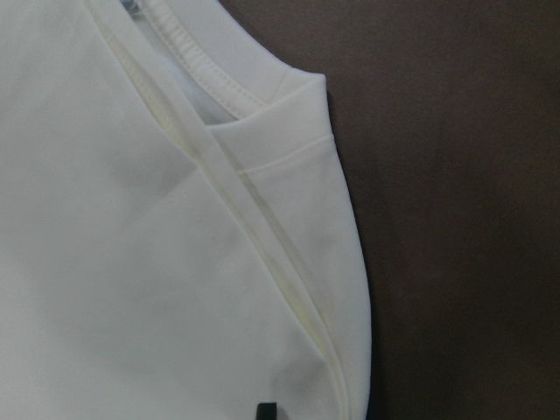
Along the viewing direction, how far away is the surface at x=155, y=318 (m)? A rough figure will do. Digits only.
0.17

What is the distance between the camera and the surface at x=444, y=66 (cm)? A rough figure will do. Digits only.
14

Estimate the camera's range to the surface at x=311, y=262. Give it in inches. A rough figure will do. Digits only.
6

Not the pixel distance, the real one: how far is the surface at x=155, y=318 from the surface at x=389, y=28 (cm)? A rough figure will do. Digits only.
15

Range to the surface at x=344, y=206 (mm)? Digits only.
151

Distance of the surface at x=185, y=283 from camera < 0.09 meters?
No.

